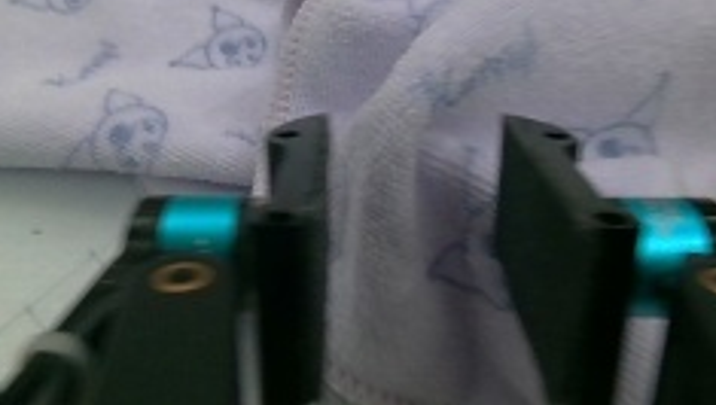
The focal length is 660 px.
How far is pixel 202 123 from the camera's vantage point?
17.1cm

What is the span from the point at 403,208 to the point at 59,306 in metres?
0.097

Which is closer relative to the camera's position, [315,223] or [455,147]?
[315,223]

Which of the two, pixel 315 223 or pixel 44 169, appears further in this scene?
pixel 44 169

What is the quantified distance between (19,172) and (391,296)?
0.118 metres

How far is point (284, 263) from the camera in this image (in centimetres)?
7.8

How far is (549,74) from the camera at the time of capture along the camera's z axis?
0.137 meters

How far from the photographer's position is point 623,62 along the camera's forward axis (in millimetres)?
145

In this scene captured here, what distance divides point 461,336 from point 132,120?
0.099 metres

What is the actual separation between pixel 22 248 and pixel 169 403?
13.5cm

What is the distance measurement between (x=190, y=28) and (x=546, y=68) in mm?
119

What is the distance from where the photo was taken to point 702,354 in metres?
0.066

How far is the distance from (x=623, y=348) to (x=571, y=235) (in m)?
0.014

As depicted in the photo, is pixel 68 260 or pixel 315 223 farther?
pixel 68 260

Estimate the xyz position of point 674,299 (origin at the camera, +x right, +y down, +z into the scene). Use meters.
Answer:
(0.034, 0.010, 0.073)

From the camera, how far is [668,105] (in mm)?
154

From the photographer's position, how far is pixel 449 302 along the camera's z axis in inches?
4.92

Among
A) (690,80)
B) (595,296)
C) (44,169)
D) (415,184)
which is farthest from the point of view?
(44,169)

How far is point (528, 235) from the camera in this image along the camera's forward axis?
0.093m

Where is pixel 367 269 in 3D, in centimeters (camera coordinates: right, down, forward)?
(0.2, 1.2, 12.3)

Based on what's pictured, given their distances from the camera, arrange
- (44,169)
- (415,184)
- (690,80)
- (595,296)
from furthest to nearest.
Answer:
(44,169) > (690,80) > (415,184) > (595,296)

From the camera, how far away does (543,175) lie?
0.089 metres

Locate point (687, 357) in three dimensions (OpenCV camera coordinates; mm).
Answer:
(34, 16, 69)
